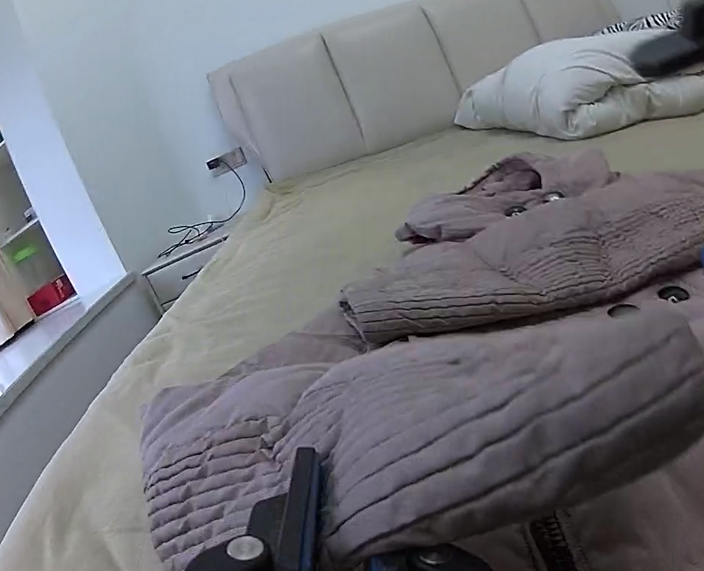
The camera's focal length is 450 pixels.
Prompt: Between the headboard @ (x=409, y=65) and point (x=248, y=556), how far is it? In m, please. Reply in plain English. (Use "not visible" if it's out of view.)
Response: The straight-line distance between point (x=248, y=556) and the headboard @ (x=409, y=65) is 1.95 metres.

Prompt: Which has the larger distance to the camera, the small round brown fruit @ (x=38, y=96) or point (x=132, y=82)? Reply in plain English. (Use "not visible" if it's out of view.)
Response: not visible

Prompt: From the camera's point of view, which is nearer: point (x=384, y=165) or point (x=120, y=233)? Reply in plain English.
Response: Of point (x=384, y=165) and point (x=120, y=233), nearest the camera position is point (x=384, y=165).

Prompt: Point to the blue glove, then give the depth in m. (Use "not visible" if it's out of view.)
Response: not visible

